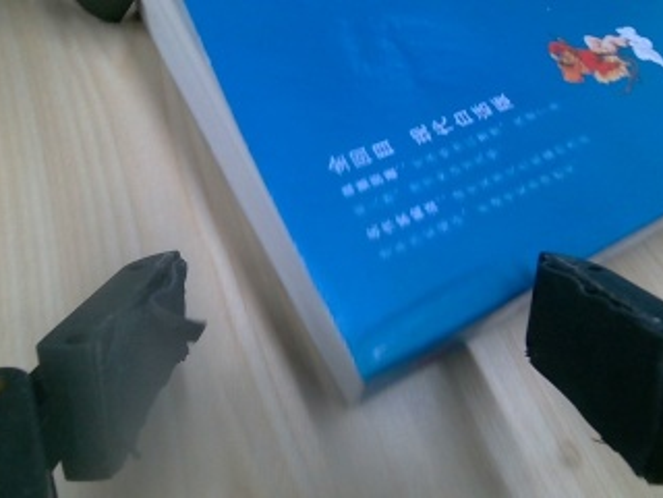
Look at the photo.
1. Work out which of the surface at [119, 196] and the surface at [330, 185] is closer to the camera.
the surface at [330, 185]
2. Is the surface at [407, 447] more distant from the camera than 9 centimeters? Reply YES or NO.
YES
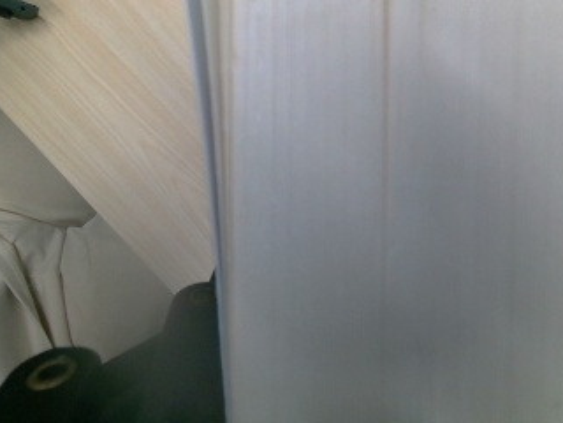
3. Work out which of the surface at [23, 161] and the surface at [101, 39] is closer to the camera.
the surface at [101, 39]
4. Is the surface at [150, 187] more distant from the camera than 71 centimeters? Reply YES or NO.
NO
